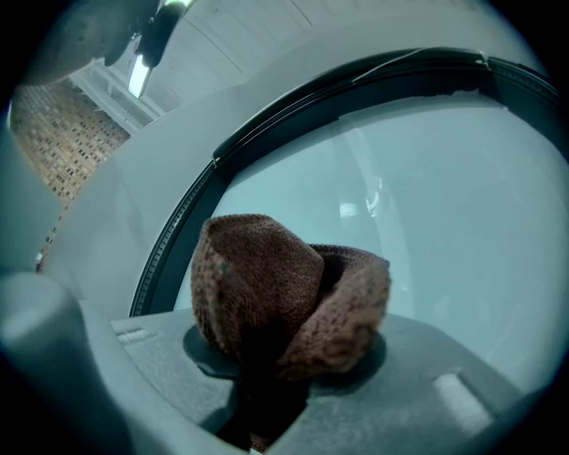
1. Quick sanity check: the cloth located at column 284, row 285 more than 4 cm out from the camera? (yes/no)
yes
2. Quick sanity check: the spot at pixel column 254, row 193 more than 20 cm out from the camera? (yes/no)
yes
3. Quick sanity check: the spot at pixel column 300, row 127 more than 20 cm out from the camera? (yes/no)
yes
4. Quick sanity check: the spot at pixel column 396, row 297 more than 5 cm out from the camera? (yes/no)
yes
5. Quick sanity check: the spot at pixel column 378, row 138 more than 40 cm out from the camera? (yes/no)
no
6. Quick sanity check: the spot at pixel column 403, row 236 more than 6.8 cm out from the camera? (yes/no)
yes
